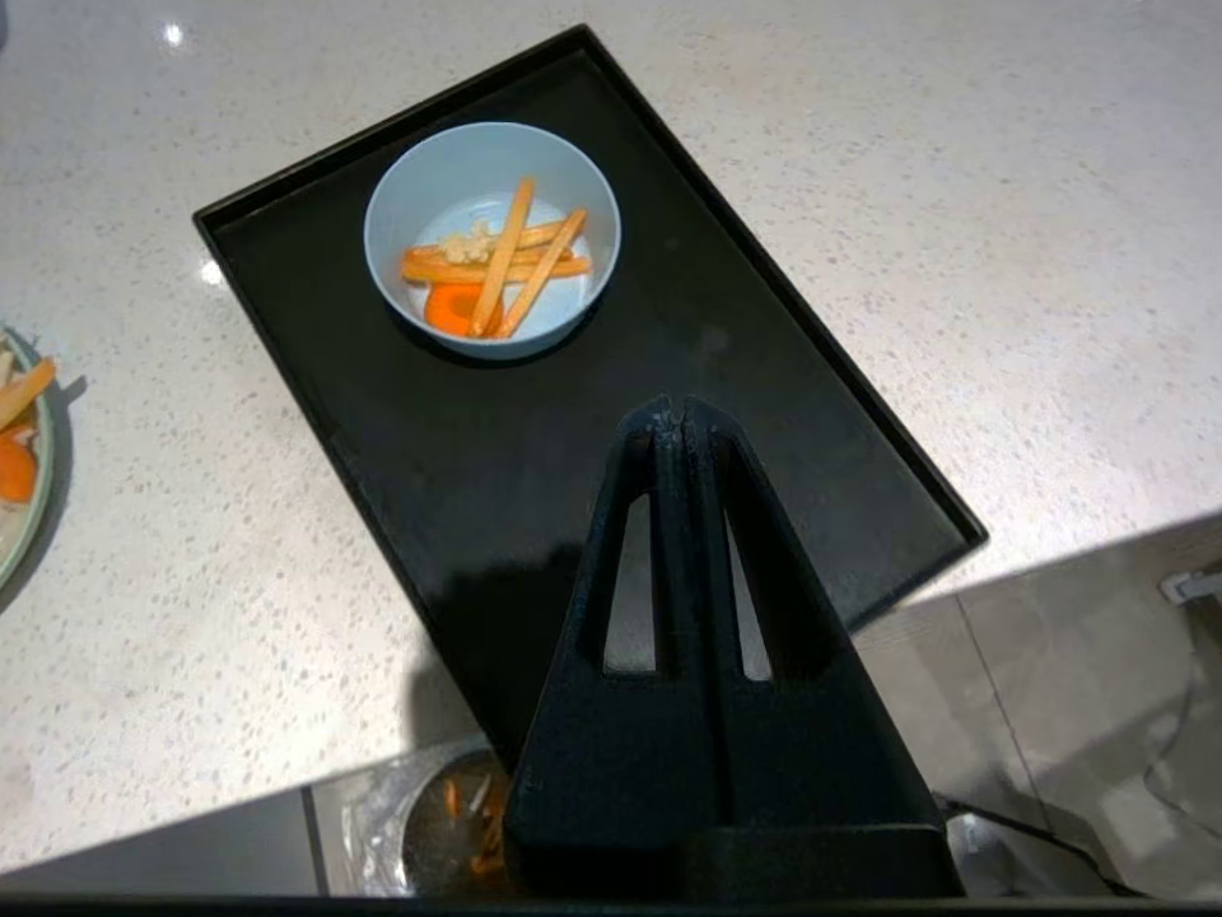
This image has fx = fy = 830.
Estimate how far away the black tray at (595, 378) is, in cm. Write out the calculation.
True size ≈ 24.6 cm
Opposite edges: (362, 512), (782, 273)
Size in the image = √((782 − 362)² + (512 − 273)²) = 483 px
Depth = focal length × true size / size in the image = 830 × 24.6 / 483 = 42.3 cm
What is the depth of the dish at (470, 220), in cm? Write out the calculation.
True size ≈ 11.9 cm
Opposite edges: (389, 167), (594, 301)
Size in the image = √((594 − 389)² + (301 − 167)²) = 245 px
Depth = focal length × true size / size in the image = 830 × 11.9 / 245 = 40.3 cm
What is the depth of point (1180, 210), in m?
0.476
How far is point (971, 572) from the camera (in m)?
0.404
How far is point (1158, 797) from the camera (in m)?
1.142
